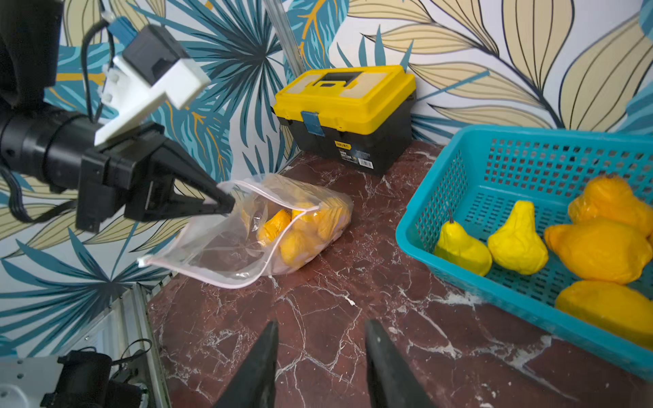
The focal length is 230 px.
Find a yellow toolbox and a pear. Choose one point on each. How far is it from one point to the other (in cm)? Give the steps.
Yellow toolbox: at (343, 109), depth ≈ 46.9 cm
Pear: at (518, 248), depth ≈ 29.2 cm
Difference across the image ≈ 30.9 cm
Depth difference = 46.9 - 29.2 = 17.7 cm
Straight-line distance = √(difference across the image² + depth difference²) = √(30.9² + 17.7²) = 35.6 cm
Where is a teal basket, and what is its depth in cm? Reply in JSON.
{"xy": [497, 165], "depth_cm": 39.5}
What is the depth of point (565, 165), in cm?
33.4
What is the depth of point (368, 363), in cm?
9.1
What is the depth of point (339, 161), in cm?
62.6
